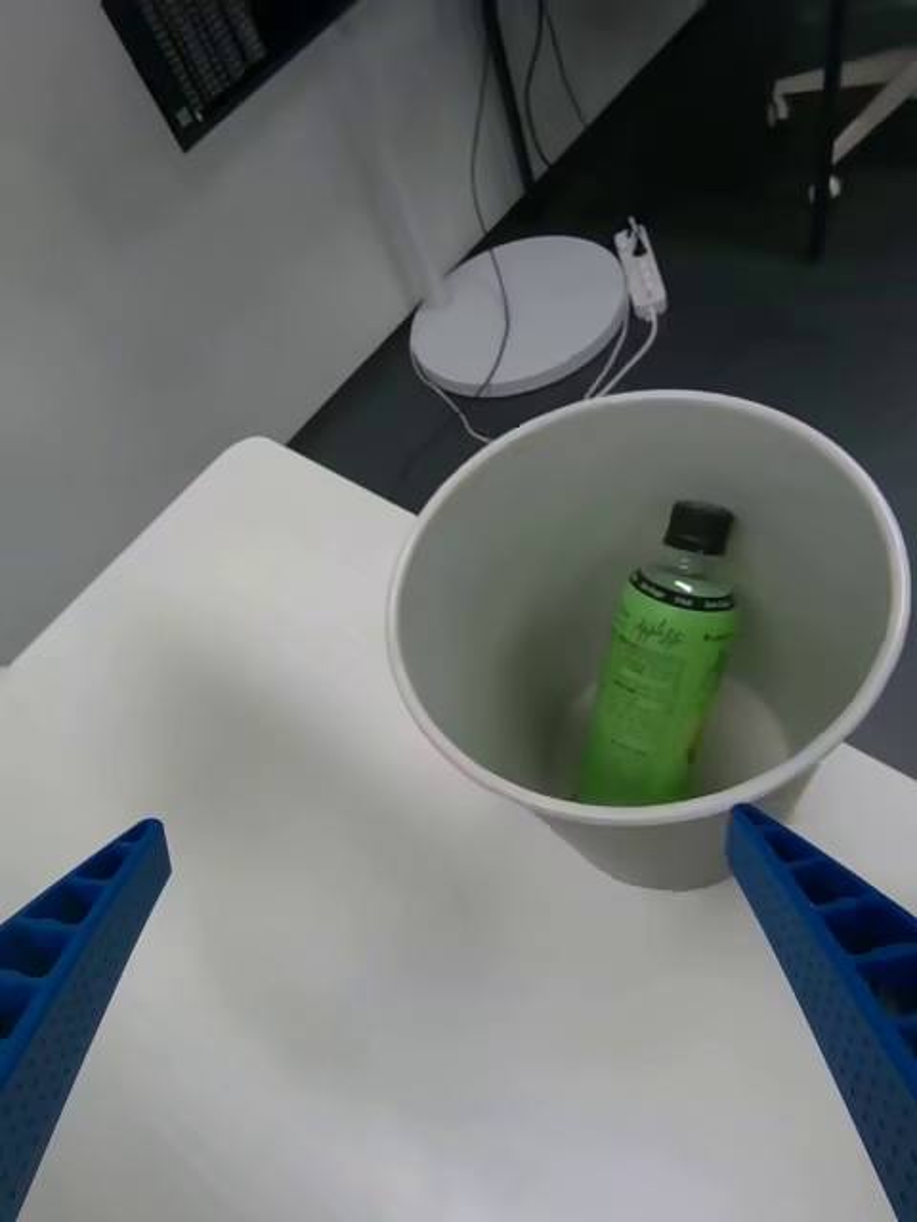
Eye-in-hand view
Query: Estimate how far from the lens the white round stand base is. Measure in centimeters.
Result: 183.2
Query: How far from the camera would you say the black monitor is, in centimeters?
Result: 108.1
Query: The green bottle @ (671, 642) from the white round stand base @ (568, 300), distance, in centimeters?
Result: 166.6
